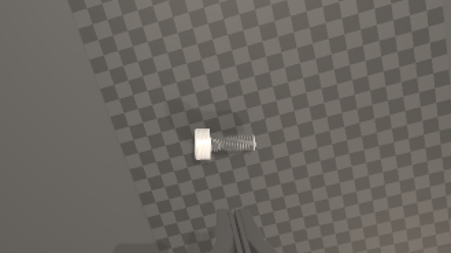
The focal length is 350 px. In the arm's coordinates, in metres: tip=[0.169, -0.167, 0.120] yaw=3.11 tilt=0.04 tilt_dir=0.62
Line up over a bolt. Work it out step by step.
Bolt: at (220, 144)
Where the gripper would land: (218, 147)
Error right in the picture ≈ 0.000 m
Error up in the picture ≈ 0.008 m
Picture right, in the arm's axes = (cos(yaw), sin(yaw)) = (cos(3.11), sin(3.11)) = (-1.000, 0.032)
Picture up, in the arm's axes = (-sin(yaw), cos(yaw)) = (-0.032, -1.000)
Move = error right × picture right + error up × picture up = 0.000 × (-1.000, 0.032) + 0.008 × (-0.032, -1.000) = (0.000, -0.008) m
Target = tip + move = (0.169, -0.167) + (0.000, -0.008) = (0.169, -0.175) m
Length of the move = √(0.000² + (-0.008)²) = 0.008 m
Lined up before moving (within 0.02 m)? 0.008 < 0.02, so yes
